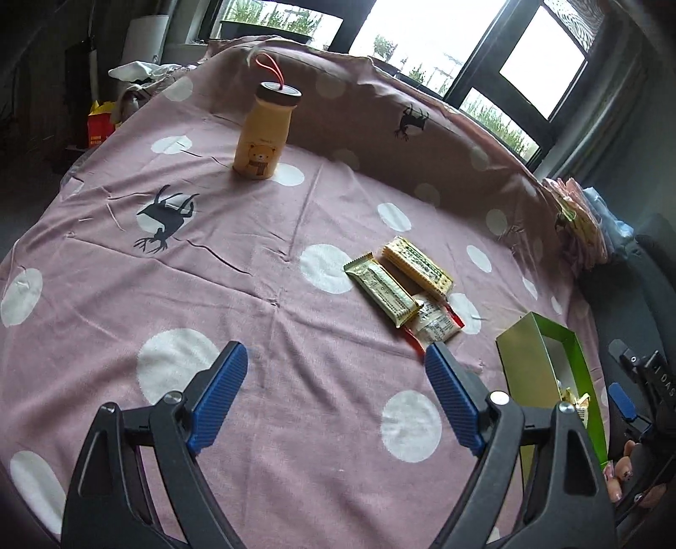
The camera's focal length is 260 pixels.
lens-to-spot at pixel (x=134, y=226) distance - 20.2 cm.
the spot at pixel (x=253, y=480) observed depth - 12.4 cm.
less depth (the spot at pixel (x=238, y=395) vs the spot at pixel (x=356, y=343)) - The spot at pixel (x=238, y=395).
